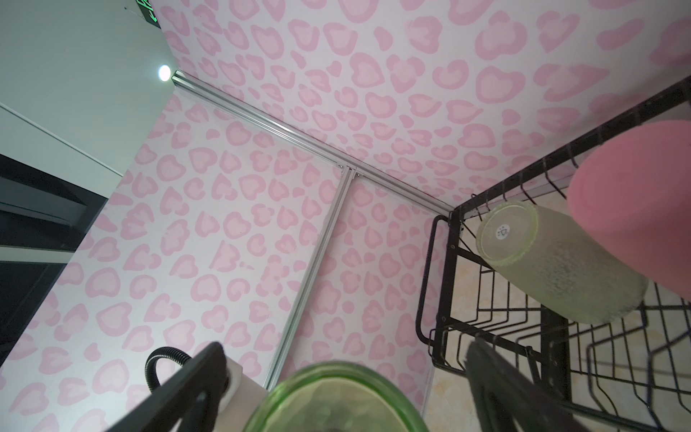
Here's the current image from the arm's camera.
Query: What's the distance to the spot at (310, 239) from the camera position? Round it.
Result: 71 cm
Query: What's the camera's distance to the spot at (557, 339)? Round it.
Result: 35 cm
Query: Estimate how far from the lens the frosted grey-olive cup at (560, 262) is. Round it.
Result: 17 cm
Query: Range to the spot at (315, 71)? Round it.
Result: 53 cm
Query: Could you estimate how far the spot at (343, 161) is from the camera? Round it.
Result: 75 cm
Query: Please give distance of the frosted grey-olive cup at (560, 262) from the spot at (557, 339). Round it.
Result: 28 cm
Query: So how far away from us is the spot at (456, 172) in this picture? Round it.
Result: 64 cm
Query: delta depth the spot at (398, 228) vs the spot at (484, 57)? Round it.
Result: 41 cm
